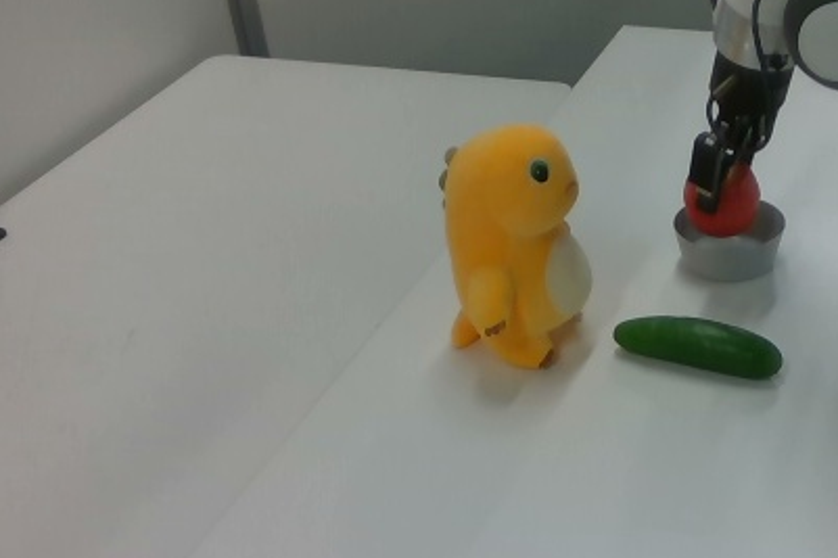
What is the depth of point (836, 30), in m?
1.00
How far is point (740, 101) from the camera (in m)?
1.20
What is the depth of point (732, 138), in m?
1.23
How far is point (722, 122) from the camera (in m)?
1.22
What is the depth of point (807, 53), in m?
1.03
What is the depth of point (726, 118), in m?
1.22
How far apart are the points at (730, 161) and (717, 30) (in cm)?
13.4
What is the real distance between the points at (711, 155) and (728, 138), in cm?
2.9
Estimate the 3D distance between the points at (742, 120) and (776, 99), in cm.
4.1
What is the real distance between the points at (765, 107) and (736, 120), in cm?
3.1
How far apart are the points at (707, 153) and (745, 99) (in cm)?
6.1
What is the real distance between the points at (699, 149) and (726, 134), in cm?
3.0
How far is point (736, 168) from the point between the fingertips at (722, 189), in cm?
3.3
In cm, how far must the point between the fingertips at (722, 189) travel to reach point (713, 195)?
4.4
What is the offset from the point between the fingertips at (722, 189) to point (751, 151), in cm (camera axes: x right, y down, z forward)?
2.9, -3.7, -1.0
